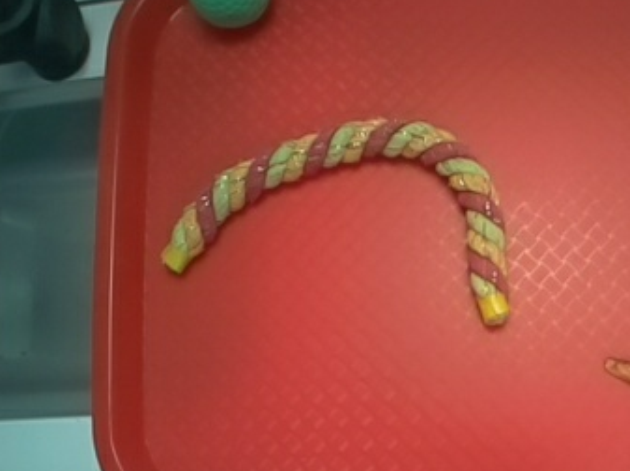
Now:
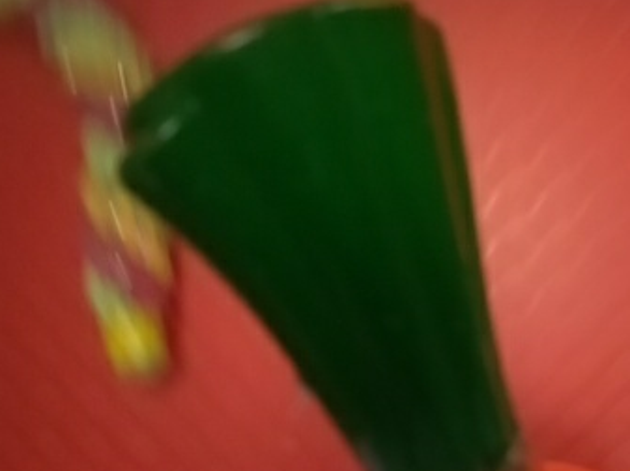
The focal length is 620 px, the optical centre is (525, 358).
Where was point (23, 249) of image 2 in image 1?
[428, 269]
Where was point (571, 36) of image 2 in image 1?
out of view
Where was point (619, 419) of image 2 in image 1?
out of view
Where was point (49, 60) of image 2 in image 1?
[436, 175]
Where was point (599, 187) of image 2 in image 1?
out of view
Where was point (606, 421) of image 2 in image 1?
out of view
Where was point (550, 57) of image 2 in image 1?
out of view
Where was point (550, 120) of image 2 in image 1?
out of view
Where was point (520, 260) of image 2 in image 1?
out of view
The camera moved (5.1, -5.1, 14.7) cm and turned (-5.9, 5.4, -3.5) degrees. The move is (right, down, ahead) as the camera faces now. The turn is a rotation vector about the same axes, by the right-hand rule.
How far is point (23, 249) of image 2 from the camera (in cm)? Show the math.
Same point in image 1: (428, 269)
Lens distortion: too large to triangulate
Depth by eye ≈ 14.1 cm
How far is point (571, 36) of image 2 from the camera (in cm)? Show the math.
Same point in image 1: out of view, so can't triangulate
Depth by eye ≈ 15.5 cm
